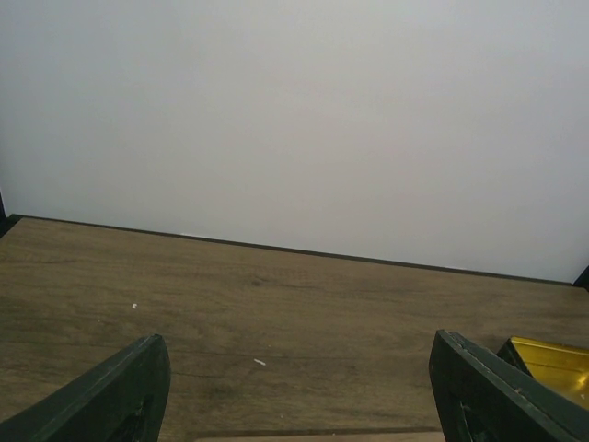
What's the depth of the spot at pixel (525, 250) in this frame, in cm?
76.7 cm

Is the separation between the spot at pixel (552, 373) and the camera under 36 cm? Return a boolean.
false

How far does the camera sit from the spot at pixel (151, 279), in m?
0.522 m

